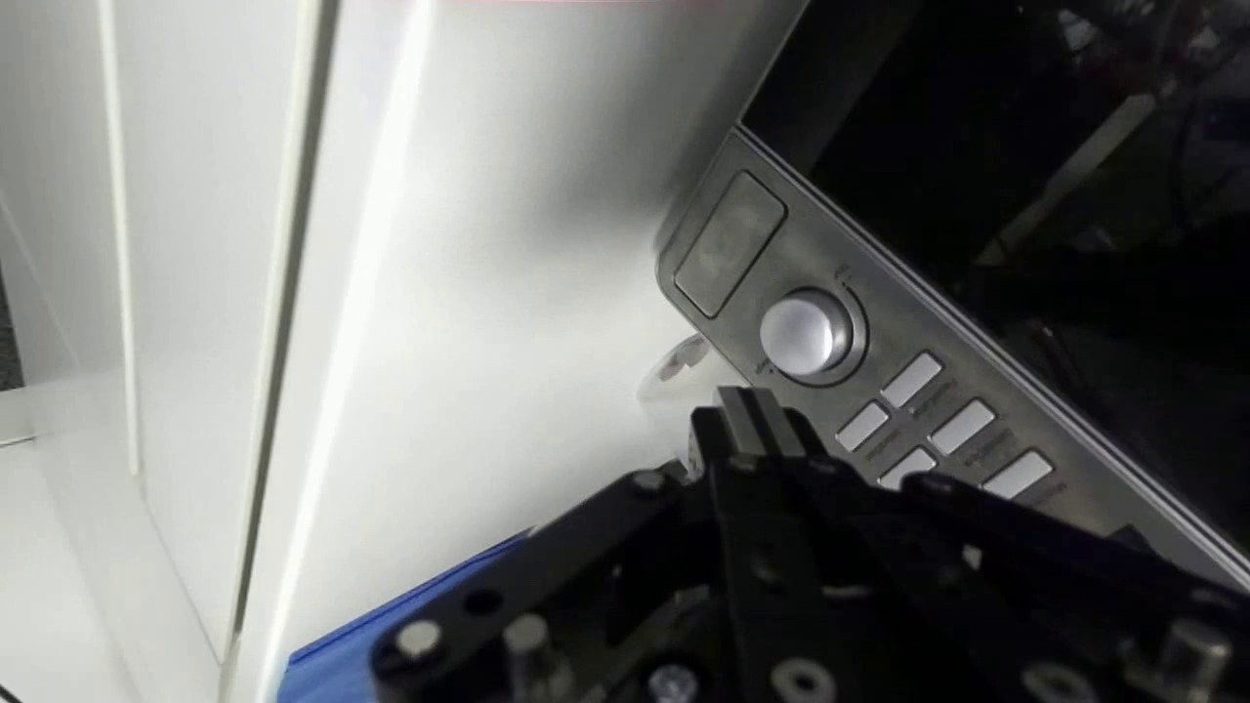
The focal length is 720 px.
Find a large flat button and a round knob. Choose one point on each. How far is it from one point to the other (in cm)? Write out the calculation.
Large flat button: pixel (731, 245), depth ~ 28.9 cm
Round knob: pixel (806, 335), depth ~ 26.4 cm
Offset in the image plane ~ 4.4 cm
Depth offset = 28.9 - 26.4 = 2.5 cm
Distance = sqrt(offset in the image plane**2 + depth offset**2) = sqrt(4.4**2 + 2.5**2) = 5.1 cm
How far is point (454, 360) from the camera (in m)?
0.31
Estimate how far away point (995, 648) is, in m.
0.08
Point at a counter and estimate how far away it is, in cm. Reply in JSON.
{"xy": [439, 391], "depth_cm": 32.1}
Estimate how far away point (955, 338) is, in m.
0.24
